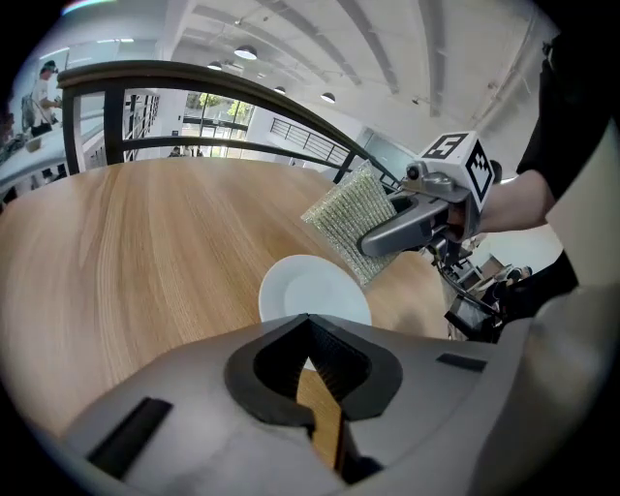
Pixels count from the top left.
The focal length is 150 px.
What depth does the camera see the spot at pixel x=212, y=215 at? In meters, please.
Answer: 0.228
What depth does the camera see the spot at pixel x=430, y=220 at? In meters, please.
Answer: 0.126
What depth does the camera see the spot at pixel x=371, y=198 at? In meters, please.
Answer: 0.148
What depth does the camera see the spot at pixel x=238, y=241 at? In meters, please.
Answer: 0.215
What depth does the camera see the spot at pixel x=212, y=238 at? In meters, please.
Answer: 0.197
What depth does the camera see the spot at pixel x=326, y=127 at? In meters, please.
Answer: 0.768
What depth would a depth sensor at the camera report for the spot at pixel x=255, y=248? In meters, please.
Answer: 0.221
